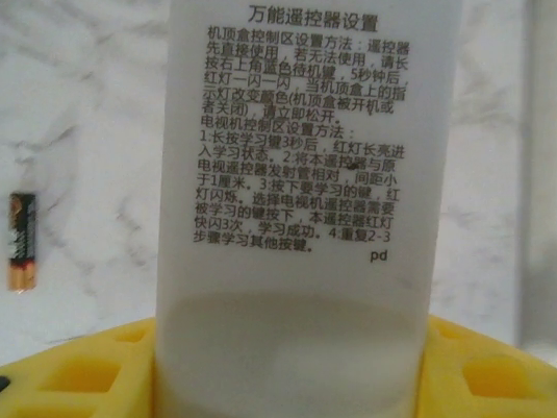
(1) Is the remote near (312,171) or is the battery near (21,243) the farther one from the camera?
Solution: The battery
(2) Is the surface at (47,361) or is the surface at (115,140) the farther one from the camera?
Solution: The surface at (115,140)
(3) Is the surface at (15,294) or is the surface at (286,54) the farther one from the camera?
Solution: The surface at (15,294)
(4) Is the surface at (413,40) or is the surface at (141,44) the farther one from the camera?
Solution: The surface at (141,44)
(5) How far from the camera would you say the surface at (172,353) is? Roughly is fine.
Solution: 7 cm
